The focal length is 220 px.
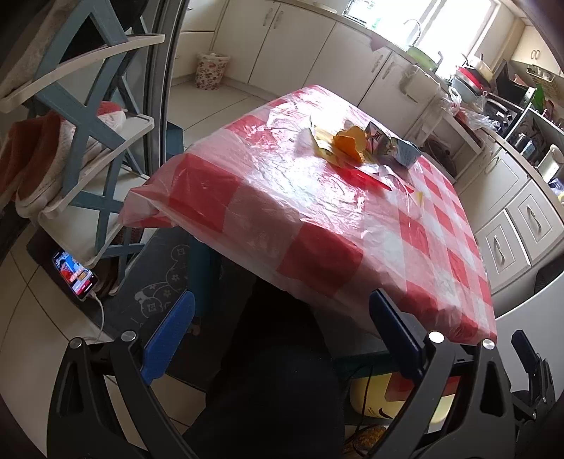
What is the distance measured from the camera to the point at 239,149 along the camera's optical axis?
0.585ft

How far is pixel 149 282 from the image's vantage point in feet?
1.516

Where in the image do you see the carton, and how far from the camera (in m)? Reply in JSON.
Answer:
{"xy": [395, 150], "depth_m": 0.297}

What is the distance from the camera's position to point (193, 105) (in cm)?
102.2

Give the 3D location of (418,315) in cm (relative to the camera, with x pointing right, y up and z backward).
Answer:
(12.9, -8.1, -15.9)

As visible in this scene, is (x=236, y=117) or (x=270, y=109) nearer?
(x=270, y=109)

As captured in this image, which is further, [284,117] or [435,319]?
[284,117]

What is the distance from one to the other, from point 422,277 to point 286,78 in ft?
4.747

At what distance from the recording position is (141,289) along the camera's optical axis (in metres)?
0.444

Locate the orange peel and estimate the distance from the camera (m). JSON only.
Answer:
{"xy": [349, 143], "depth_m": 0.249}

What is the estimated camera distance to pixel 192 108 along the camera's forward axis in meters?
1.002

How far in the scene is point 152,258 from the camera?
0.499 m

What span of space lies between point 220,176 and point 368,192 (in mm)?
159

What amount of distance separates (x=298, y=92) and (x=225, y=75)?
51.70 inches

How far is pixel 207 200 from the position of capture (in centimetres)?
15.7

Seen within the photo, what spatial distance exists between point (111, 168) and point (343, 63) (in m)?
1.340

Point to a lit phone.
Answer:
(74, 275)

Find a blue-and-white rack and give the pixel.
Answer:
[92,134]

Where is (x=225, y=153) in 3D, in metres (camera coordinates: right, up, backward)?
(-0.045, 0.062, -0.167)

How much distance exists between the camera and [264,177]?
6.63 inches

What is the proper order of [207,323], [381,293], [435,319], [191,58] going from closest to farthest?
[381,293] < [435,319] < [207,323] < [191,58]
